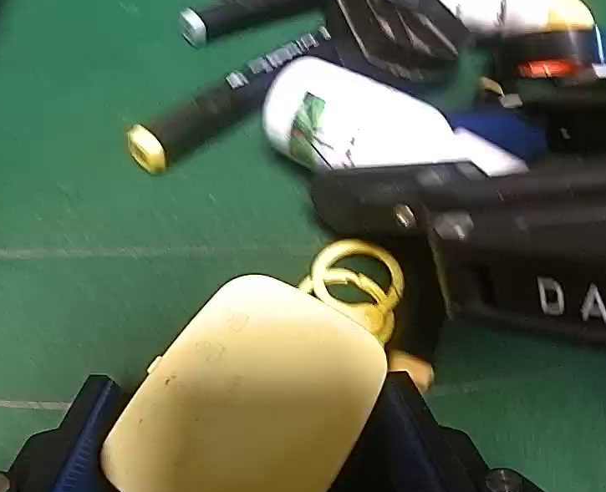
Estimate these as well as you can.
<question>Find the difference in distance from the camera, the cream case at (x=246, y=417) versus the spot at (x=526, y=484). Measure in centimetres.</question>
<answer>approx. 2.4 cm</answer>
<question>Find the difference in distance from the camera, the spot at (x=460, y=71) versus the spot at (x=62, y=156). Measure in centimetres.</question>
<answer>approx. 6.4 cm</answer>
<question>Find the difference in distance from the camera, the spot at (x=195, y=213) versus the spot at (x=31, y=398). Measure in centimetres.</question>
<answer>approx. 4.0 cm</answer>
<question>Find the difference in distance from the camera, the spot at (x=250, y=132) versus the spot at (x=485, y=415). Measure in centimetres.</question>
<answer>approx. 4.3 cm</answer>
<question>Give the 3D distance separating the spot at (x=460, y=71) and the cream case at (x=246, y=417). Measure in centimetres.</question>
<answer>approx. 18.9 cm</answer>
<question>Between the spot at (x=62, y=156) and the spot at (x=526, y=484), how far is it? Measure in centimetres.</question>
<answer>approx. 16.1 cm</answer>
